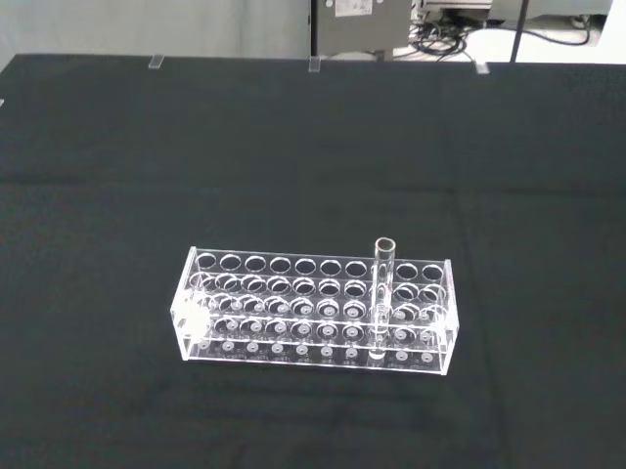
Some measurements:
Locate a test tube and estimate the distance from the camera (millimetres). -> column 385, row 292, 504mm
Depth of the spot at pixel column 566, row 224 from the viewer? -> 712mm
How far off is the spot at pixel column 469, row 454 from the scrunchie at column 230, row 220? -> I can't answer that: there isn't a scrunchie in the photo.
